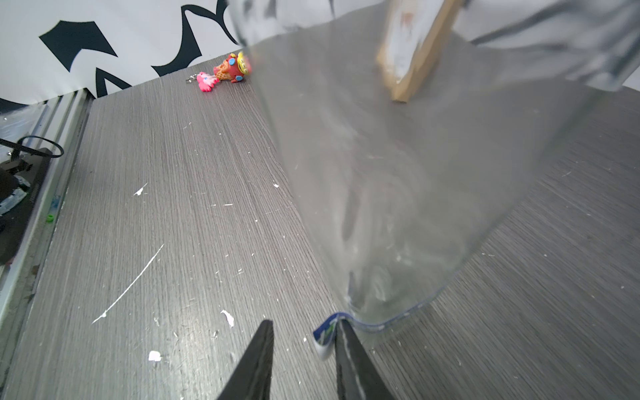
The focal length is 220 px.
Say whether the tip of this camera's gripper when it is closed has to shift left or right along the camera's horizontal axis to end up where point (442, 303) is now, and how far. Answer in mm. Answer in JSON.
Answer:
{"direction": "right", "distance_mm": 99}

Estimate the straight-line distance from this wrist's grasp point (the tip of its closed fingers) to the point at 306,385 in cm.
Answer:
8.8

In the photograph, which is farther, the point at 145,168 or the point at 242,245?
the point at 145,168

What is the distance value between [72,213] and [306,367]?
33.6 centimetres

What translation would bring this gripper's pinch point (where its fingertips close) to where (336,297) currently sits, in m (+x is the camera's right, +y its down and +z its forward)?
(0.021, 0.023, 0.088)

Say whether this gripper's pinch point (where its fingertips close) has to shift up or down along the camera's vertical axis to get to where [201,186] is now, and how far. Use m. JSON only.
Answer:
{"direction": "up", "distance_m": 0.067}

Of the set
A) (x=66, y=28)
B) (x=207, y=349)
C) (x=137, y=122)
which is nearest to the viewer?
(x=207, y=349)

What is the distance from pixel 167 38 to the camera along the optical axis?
1.641ft

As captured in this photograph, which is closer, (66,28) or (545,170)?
(545,170)

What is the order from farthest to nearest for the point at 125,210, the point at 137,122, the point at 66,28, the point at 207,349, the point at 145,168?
1. the point at 66,28
2. the point at 137,122
3. the point at 145,168
4. the point at 125,210
5. the point at 207,349

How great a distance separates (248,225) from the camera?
0.23 m

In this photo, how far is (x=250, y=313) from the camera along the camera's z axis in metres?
0.18

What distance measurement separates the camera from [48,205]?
0.29 m

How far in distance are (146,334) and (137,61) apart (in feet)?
1.86

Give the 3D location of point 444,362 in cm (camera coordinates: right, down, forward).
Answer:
(9.0, 10.0, 14.9)

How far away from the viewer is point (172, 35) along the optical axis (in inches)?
19.69

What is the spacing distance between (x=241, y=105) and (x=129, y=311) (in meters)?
0.30

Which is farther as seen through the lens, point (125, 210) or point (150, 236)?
point (125, 210)

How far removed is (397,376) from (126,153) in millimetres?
428

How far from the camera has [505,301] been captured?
164 millimetres

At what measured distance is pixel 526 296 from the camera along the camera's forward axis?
16.4 cm

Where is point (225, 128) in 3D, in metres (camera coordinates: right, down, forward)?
(-0.128, -0.102, 0.341)

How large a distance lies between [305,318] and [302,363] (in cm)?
2.7

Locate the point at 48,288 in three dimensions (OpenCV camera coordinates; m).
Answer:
(-0.263, 0.082, 0.224)

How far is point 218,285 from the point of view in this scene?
7.96 inches

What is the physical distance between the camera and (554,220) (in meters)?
0.19

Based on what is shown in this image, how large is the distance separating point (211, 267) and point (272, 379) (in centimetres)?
10.5
